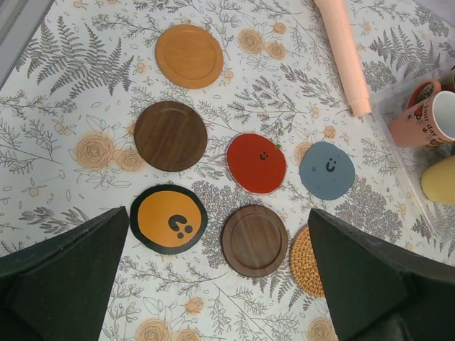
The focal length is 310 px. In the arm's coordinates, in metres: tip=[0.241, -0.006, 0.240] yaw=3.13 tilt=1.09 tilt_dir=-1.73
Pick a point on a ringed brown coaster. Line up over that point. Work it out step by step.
Ringed brown coaster: at (189, 52)
Going straight down, the gripper lands at: (163, 229)
Offset right in the image ~ 0.023 m
Offset up in the image ~ 0.232 m
Image right, in the arm's axes = (cos(yaw), sin(yaw)) = (cos(3.13), sin(3.13)) = (-1.000, 0.012)
Image up, in the arm's axes = (-sin(yaw), cos(yaw)) = (-0.012, -1.000)
Move = offset right * image right + offset up * image up = 0.023 * (-1.000, 0.012) + 0.232 * (-0.012, -1.000) = (-0.026, -0.232) m
Target = tip + move = (0.241, -0.006) + (-0.026, -0.232) = (0.215, -0.238) m
Distance to move = sqrt((-0.026)**2 + (-0.232)**2) = 0.233 m
Already lined up (within 0.02 m)? 0.233 >= 0.02, so no
